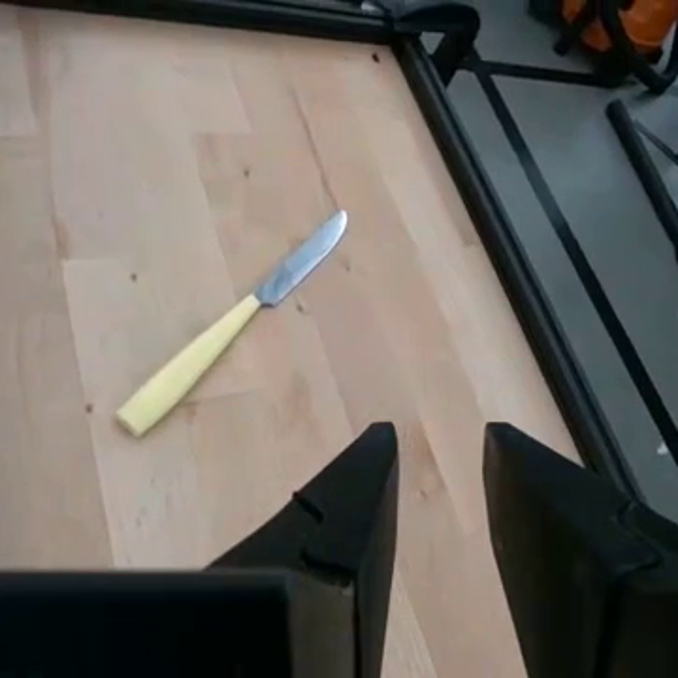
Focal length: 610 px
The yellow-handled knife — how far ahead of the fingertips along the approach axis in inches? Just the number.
9.7
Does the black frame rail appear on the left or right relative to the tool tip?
right
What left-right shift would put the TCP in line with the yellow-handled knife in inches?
3.8 left
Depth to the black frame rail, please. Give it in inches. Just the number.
18.0
